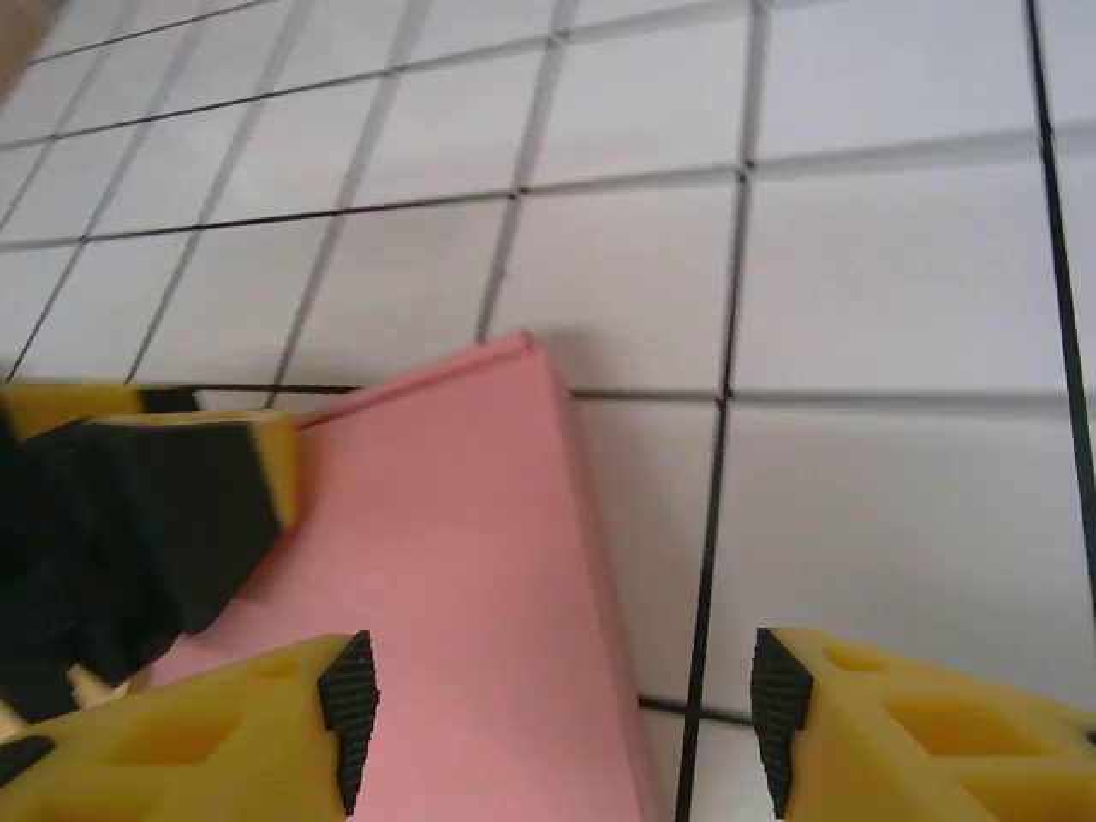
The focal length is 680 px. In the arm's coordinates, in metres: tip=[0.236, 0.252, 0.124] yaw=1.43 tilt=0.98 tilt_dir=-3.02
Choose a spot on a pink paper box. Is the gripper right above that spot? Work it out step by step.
Pink paper box: pixel (447, 538)
Where the gripper would land: (717, 712)
Gap right in the picture ≈ -0.068 m
Gap up in the picture ≈ 0.049 m
Picture right, in the arm's axes = (cos(yaw), sin(yaw)) = (cos(1.43), sin(1.43)) = (0.140, 0.990)
Picture up, in the arm's axes = (-sin(yaw), cos(yaw)) = (-0.990, 0.140)
Move = gap right × picture right + gap up × picture up = -0.068 × (0.140, 0.990) + 0.049 × (-0.990, 0.140) = (-0.058, -0.060) m
New position = tip + move = (0.236, 0.252) + (-0.058, -0.060) = (0.178, 0.192) m
Length of the move = √((-0.058)² + (-0.060)²) = 0.083 m
Lined up (within 0.02 m)? 0.083 ≥ 0.02, so no
